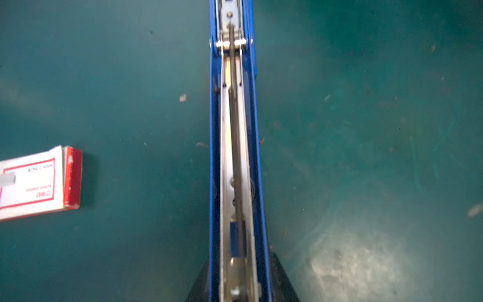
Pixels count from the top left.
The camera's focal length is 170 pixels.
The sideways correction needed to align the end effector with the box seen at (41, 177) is 12.5 cm to the left.
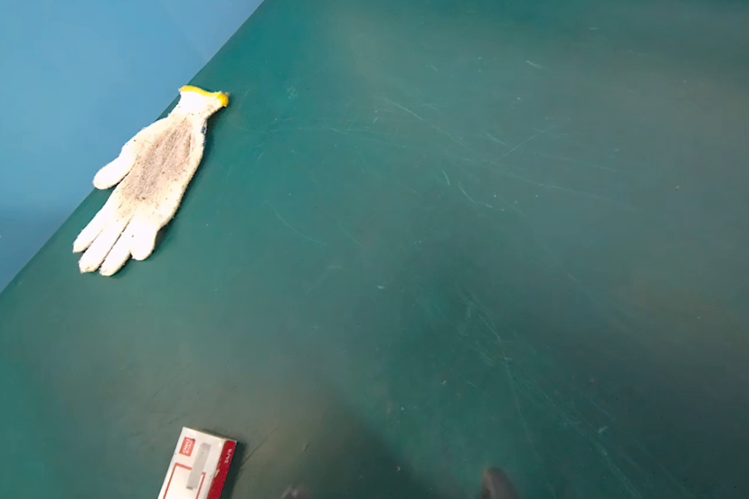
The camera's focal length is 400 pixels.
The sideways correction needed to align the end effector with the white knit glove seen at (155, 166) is 24.6 cm to the left.
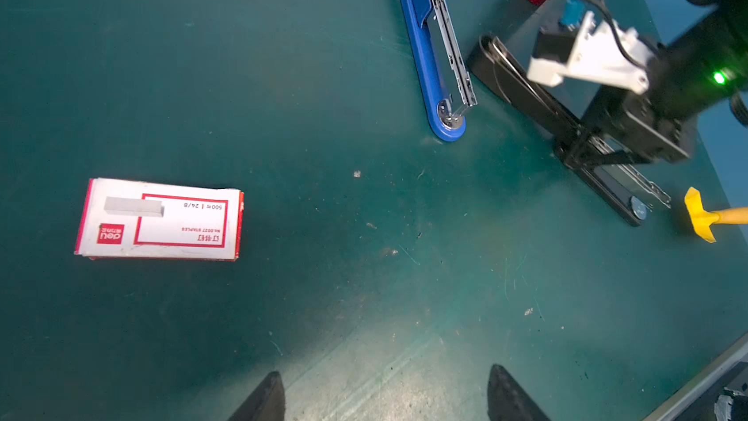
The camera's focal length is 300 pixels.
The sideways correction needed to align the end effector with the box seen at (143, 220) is 12.5 cm to the left.
